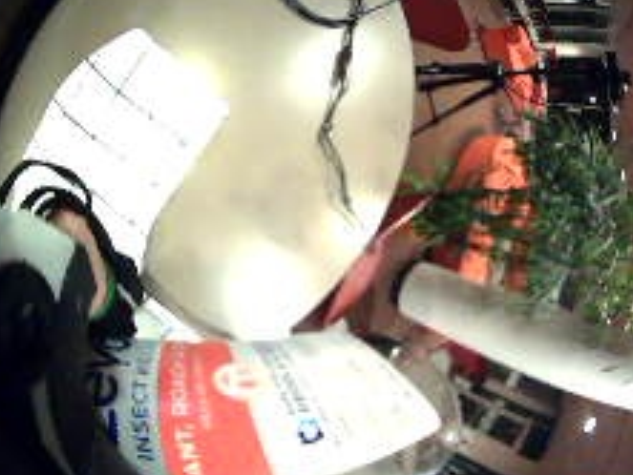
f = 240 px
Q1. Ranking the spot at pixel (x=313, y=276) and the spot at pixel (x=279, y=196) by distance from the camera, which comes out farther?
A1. the spot at pixel (x=313, y=276)

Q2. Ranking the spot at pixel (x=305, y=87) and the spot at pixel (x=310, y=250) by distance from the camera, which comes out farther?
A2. the spot at pixel (x=310, y=250)

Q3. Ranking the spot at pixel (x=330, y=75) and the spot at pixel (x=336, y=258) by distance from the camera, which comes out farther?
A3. the spot at pixel (x=336, y=258)

